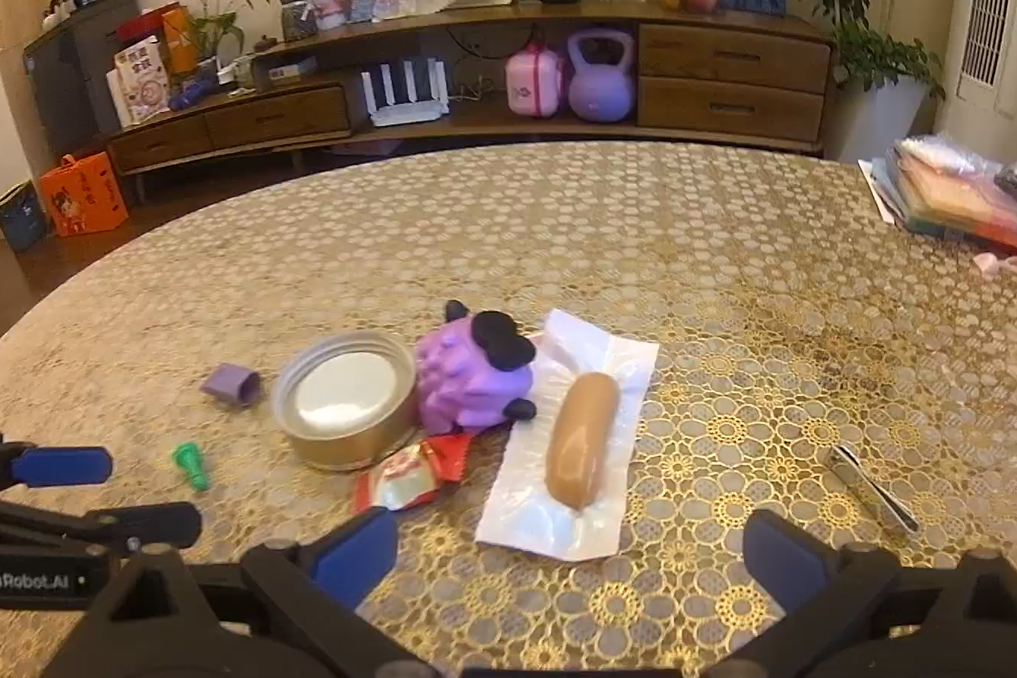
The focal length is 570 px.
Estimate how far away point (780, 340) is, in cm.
31.1
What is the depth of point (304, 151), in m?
1.597
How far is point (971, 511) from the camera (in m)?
0.220
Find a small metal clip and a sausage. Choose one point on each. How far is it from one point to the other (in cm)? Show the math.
Small metal clip: at (876, 489), depth ≈ 22.0 cm
Sausage: at (583, 440), depth ≈ 24.1 cm
Difference in the image plane ≈ 13.0 cm
Depth difference = 24.1 − 22.0 = 2.1 cm
Distance = √(difference in the image plane² + depth difference²) = √(13.0² + 2.1²) = 13.2 cm
